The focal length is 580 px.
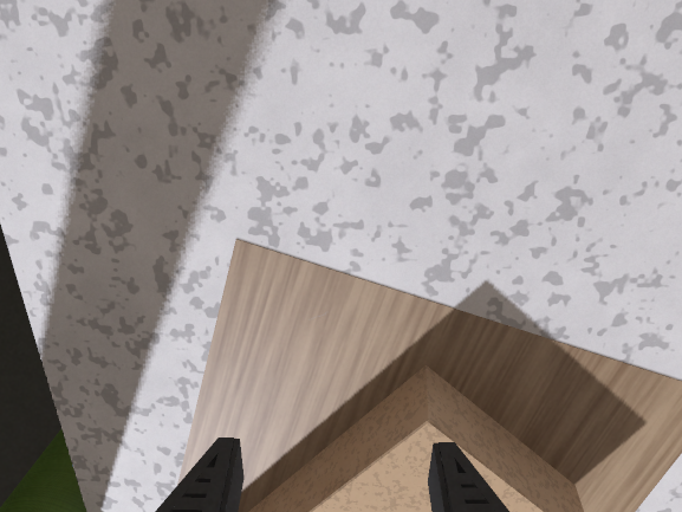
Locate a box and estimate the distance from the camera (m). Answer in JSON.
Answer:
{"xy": [384, 500], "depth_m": 0.299}

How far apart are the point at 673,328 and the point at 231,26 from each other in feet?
0.84

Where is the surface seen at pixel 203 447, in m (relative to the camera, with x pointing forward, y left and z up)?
(0.358, 0.086, -0.120)

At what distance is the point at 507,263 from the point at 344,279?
0.268 feet

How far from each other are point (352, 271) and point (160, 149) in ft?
0.37

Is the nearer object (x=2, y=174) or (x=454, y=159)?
(x=454, y=159)

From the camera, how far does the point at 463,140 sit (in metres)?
0.26

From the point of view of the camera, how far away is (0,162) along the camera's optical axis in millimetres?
291

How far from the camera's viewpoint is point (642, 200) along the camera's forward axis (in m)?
0.27

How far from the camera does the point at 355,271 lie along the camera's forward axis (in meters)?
0.30

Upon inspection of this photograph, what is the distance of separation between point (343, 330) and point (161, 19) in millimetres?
173

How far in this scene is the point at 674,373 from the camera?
303 millimetres

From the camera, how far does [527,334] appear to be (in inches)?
11.85

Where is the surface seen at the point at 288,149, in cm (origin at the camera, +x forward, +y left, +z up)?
(27.3, 2.4, 5.0)

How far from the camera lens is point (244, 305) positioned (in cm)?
31.1

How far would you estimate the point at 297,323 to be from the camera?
313 millimetres
